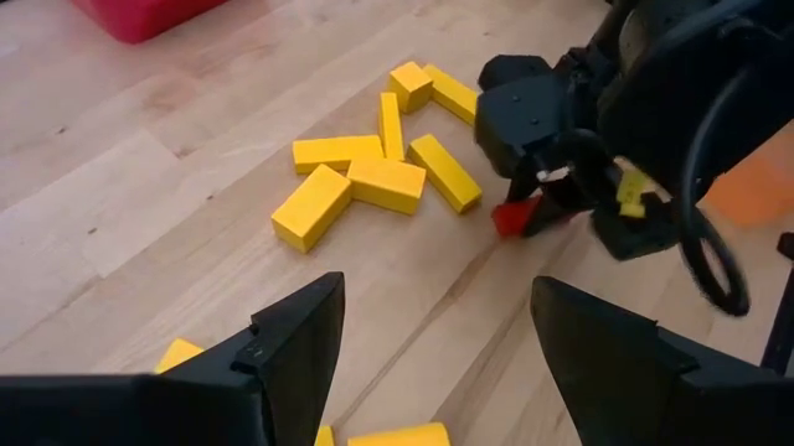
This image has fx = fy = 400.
the small yellow block at (387,180) grip opening: 3.7 centimeters
physical length of the small yellow block at (387,180): 5.9 centimeters
